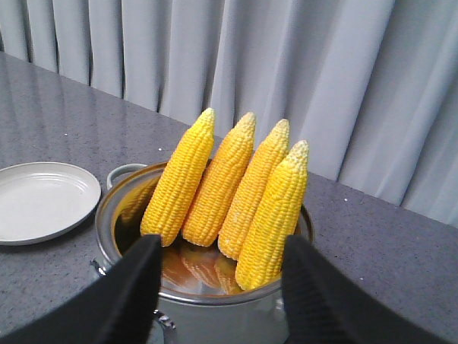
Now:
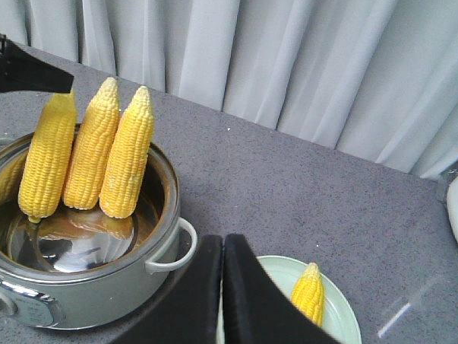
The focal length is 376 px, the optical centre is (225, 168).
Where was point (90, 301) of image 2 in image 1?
[208, 338]
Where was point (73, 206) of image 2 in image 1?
[191, 240]
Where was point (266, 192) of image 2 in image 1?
[396, 269]
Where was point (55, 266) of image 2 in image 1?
hidden
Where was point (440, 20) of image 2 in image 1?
out of view
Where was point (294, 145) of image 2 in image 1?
[424, 224]
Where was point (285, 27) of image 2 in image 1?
[422, 91]
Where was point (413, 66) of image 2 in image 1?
out of view
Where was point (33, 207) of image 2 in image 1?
[154, 232]
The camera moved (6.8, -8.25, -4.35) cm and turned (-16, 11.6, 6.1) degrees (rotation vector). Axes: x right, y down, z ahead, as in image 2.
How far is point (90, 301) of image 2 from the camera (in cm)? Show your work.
Match in image 1: (208, 338)
Lens distortion: small
Without the rotation = (208, 338) rotated by (16, -11.6, -6.1) degrees = (146, 230)
Parallax in y = 230 - 301 = -71 px
Pixels from centre = 230 - 168 = 62 px
Depth = (focal length * move down - pixels from centre * move ahead) / parallax = (376 * (-8.25) - 62 * (-4.35)) / (-71) = (-3102 - (-269.7)) / (-71) = -2832.3 / (-71) = 39.9 cm
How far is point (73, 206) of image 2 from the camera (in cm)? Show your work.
Match in image 1: (191, 240)
Lens distortion: small
Without the rotation = (191, 240) rotated by (16, -11.6, -6.1) degrees = (115, 142)
Parallax in y = 142 - 206 = -64 px
Pixels from centre = 142 - 168 = -26 px
Depth = (focal length * move down - pixels from centre * move ahead) / parallax = (376 * (-8.25) - (-26) * (-4.35)) / (-64) = (-3102 - 113.1) / (-64) = -3215.1 / (-64) = 50.2 cm
